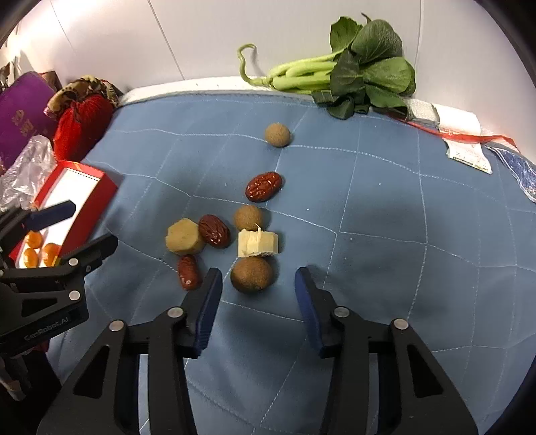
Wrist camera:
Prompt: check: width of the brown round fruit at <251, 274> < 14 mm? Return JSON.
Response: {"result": false}

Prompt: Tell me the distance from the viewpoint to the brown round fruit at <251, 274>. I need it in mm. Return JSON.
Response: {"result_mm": 125}

